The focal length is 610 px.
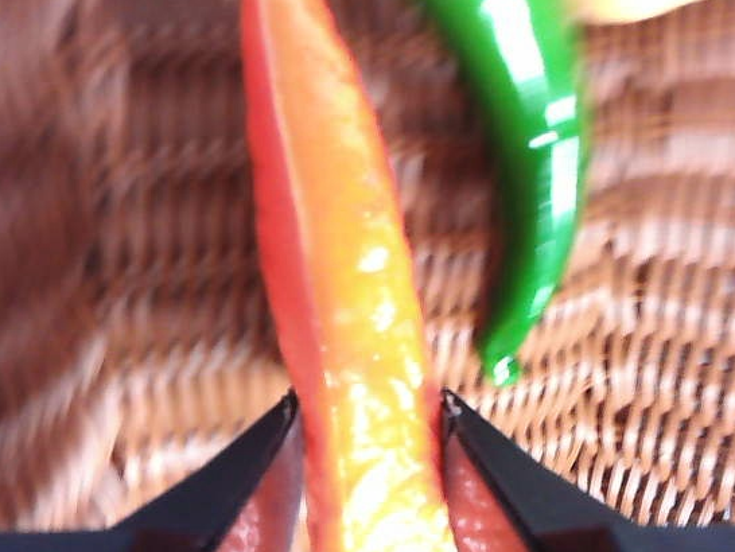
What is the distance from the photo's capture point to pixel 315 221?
0.104 meters

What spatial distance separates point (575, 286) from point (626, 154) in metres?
0.038

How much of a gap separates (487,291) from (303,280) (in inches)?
2.78

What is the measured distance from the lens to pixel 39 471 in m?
0.125

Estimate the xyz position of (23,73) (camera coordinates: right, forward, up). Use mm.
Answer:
(-64, 115, 38)

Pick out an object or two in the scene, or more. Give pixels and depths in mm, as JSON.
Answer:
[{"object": "carrot", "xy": [337, 273], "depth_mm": 105}]

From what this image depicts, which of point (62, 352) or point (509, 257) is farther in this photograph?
point (509, 257)

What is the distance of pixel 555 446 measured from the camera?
0.602ft

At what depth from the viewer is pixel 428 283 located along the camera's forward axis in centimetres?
15.6

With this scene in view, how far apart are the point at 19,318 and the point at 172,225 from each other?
34mm

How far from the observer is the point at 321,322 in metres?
0.105

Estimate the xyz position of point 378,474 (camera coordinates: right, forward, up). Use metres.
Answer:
(0.002, 0.108, -0.035)

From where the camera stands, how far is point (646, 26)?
0.506 feet

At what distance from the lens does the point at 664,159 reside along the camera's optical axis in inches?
6.19

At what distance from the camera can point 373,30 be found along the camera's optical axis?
0.139 m

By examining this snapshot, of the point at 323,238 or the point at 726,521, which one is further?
the point at 726,521

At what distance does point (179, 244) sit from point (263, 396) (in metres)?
0.043
